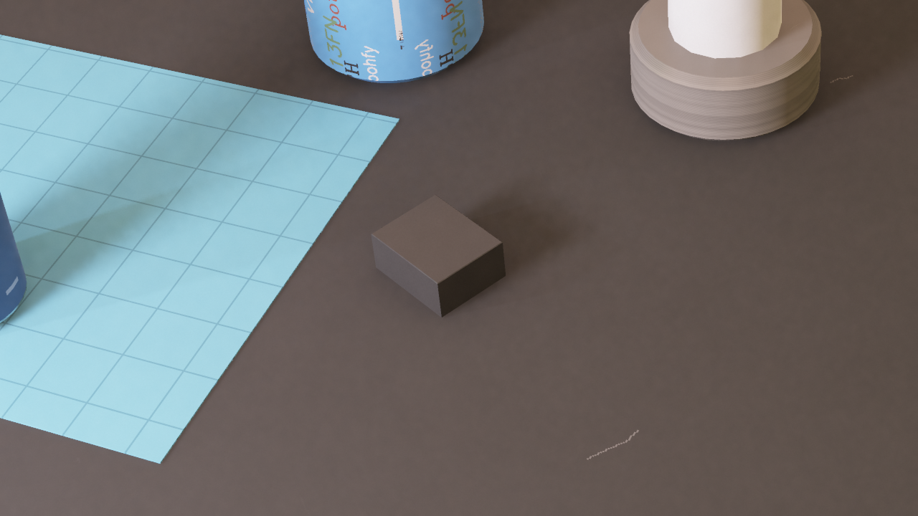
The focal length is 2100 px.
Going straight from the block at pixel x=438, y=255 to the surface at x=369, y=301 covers 3.6 cm.
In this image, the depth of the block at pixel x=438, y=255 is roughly 85.0 cm.
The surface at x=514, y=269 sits 86.9 cm from the camera.
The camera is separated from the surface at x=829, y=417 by 79.4 cm.
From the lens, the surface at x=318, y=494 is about 78.7 cm away.
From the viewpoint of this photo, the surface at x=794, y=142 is 91.4 cm away.
